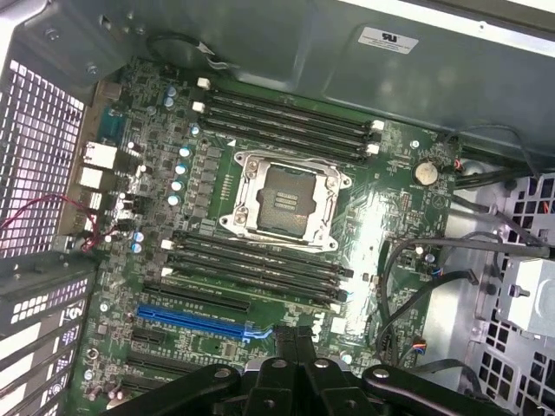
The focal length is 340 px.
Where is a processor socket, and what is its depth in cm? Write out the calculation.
Location: (286, 201)
Edges: (237, 190), (334, 211)
Apparent size = √((334 − 237)² + (211 − 190)²) = 99 px
Real size ≈ 8.4 cm
Distance = focal length × real size ÷ apparent size = 340 × 8.4 ÷ 99 = 28.8 cm
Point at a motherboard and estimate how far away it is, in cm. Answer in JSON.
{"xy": [255, 205], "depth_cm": 28.5}
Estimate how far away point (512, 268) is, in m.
0.23
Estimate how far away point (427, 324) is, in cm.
31.0
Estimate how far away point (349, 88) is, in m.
0.26
